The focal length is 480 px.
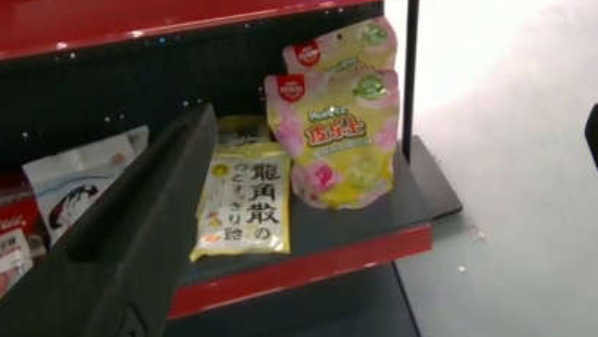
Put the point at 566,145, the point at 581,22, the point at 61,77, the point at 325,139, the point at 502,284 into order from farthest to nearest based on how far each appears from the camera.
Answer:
the point at 581,22, the point at 566,145, the point at 502,284, the point at 61,77, the point at 325,139

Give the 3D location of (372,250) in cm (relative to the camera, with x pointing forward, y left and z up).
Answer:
(69.7, -10.7, -11.7)

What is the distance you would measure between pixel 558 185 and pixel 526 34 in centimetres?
79.6

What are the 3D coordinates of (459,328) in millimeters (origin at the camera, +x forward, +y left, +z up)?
(1214, -409, -407)

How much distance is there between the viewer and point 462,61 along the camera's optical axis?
1.83 meters

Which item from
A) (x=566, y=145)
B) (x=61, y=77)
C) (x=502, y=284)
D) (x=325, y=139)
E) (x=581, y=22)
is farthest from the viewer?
(x=581, y=22)

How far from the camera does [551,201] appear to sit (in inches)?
55.29

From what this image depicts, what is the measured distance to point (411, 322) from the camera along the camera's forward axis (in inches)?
40.61

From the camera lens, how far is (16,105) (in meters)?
0.80

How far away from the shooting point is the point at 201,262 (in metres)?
0.68

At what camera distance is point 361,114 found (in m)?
0.62

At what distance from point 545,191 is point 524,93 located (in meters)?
0.45

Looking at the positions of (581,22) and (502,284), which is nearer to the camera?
(502,284)

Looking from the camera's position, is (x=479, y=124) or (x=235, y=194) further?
(x=479, y=124)

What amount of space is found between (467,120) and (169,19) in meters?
1.45

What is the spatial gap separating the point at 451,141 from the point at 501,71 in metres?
0.44

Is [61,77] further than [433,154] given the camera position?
No

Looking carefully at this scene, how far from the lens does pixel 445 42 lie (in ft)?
6.28

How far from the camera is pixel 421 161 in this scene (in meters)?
1.43

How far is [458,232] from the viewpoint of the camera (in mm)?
1375

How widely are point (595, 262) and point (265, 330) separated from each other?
92.6 cm

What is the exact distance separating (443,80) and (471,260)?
75.2cm

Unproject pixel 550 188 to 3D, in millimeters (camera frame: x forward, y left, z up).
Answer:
(1430, -781, -64)
